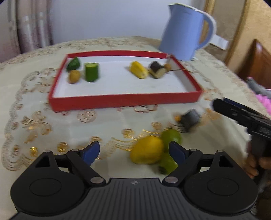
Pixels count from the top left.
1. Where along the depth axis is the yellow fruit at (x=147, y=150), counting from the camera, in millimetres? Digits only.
150
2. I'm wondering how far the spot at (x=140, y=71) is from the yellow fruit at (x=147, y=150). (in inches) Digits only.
8.2
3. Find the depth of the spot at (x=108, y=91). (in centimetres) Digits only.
25.6
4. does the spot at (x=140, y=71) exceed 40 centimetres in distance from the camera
No.
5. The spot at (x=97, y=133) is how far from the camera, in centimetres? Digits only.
19.2
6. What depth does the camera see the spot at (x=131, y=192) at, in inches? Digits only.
2.1
